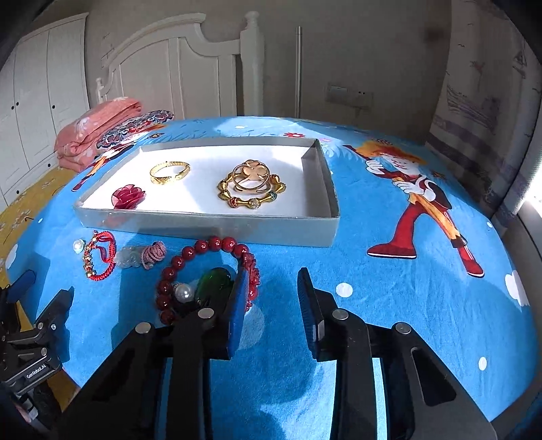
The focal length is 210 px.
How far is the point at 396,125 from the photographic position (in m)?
0.626

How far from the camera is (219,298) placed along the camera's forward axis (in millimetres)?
89

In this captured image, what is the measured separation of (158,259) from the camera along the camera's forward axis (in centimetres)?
15.0

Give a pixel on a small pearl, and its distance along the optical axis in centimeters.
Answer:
[183, 290], 12.3 centimeters

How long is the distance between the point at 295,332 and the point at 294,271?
0.047 metres

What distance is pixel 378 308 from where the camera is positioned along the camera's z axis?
12.4 centimetres

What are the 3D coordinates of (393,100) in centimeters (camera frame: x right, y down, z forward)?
(44.3, -45.3, 57.4)

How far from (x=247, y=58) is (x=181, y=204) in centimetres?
74.3

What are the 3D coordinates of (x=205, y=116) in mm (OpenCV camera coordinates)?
(-324, -518, 878)

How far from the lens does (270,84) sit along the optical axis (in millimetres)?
722

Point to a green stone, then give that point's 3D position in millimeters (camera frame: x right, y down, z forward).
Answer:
(213, 284), at (-40, 40, 131)

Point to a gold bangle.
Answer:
[169, 171]

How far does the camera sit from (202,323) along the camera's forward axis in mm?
70

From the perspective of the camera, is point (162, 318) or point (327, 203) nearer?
point (162, 318)

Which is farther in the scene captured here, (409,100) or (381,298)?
(409,100)

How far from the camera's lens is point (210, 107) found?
83.7cm

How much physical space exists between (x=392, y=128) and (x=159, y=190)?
79.3 centimetres

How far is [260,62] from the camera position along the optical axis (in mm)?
644

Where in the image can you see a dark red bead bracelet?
[203, 245]

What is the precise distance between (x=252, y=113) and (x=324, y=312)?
0.855 m

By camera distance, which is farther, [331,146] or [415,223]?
[331,146]

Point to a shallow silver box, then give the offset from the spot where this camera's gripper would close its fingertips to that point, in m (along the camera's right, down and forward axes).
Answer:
(210,224), offset (-0.049, -0.036, 0.028)
